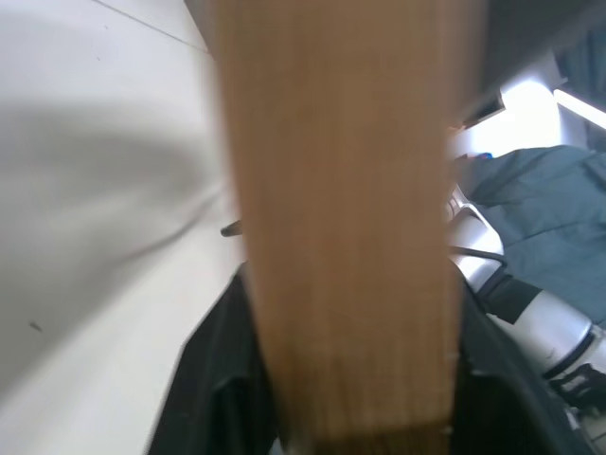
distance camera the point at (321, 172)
55 mm
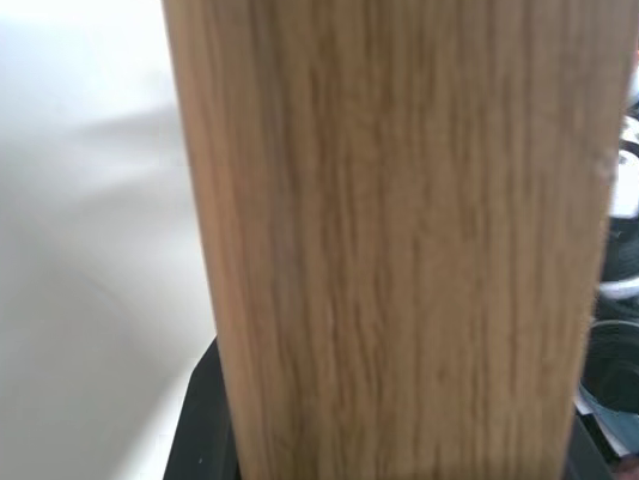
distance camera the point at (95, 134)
258 mm
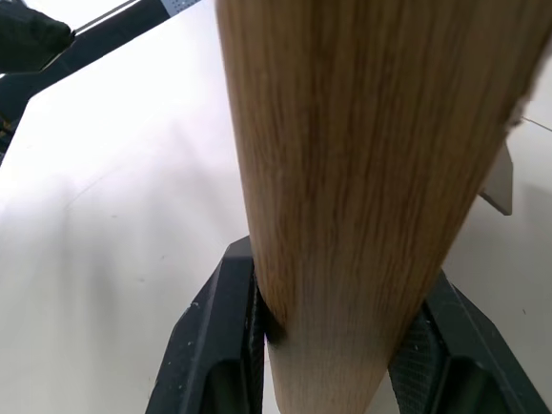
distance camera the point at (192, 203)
264 mm
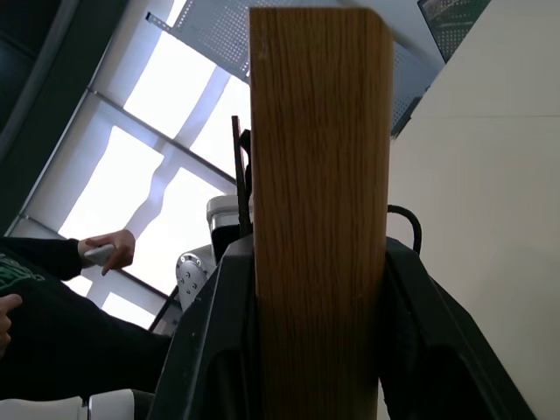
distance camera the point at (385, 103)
70 mm
